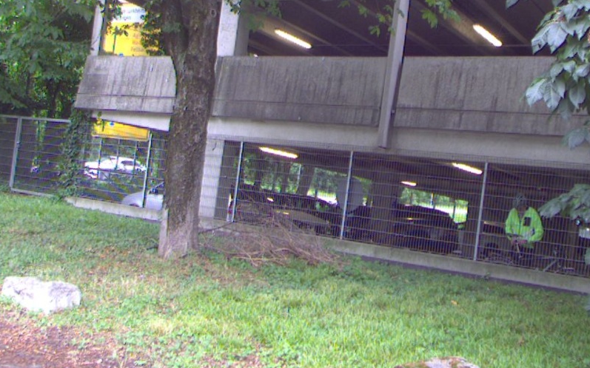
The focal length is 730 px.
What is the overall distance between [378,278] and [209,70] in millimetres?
3220

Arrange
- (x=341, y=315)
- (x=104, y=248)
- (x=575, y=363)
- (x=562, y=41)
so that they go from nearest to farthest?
(x=562, y=41) < (x=575, y=363) < (x=341, y=315) < (x=104, y=248)

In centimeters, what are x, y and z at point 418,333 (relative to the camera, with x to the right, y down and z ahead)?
(105, 123, 612)

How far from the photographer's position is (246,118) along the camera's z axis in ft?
46.9

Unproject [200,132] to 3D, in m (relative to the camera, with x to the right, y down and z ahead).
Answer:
(-1.14, -0.60, 8.98)

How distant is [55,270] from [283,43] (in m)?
12.8

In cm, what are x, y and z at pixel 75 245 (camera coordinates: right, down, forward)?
(-295, 81, 1005)

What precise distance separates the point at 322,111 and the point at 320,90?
1.31 ft

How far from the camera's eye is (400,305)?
7258 mm

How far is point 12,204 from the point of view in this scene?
49.0 feet

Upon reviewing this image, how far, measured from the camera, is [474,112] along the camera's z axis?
11651 millimetres

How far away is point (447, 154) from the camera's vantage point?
39.4ft

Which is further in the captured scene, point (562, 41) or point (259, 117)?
point (259, 117)

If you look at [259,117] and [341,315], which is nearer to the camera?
[341,315]

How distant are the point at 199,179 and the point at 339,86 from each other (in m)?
4.89

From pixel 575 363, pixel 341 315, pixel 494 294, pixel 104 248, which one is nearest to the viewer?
pixel 575 363

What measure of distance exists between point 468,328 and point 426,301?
3.98 feet

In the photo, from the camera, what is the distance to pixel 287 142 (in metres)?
13.9

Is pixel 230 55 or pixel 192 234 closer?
pixel 192 234

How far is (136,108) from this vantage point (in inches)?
633

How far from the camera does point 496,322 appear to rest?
6852 mm

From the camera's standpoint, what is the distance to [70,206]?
54.7 feet

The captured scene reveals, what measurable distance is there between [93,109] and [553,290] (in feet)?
35.9
